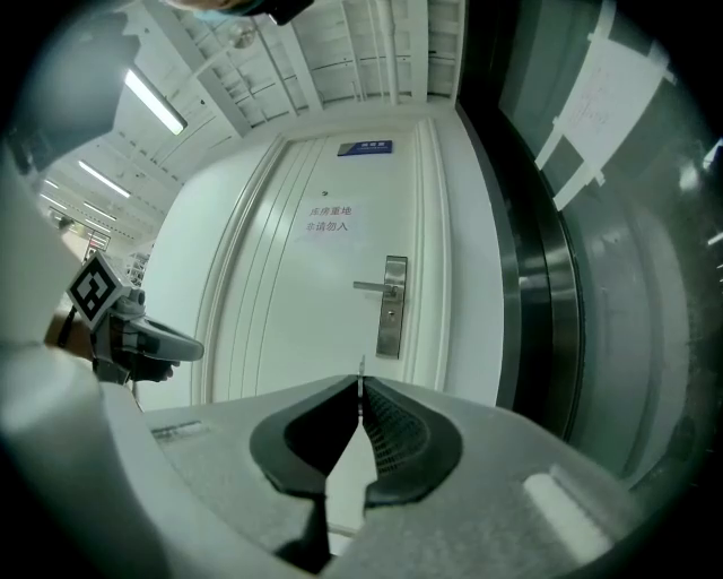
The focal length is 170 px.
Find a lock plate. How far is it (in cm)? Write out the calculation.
Pixel: (393, 304)
Edges: (387, 358), (397, 256)
Apparent span = √((397 − 387)² + (358 − 256)²) = 102 px
True span ≈ 33.0 cm
Distance = focal length × true span ÷ apparent span = 170 × 33.0 ÷ 102 = 55.0 cm
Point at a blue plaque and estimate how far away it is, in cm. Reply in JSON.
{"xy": [366, 147], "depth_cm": 75.7}
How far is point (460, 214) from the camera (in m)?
0.536
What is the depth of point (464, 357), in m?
0.423
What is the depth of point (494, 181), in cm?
48.5
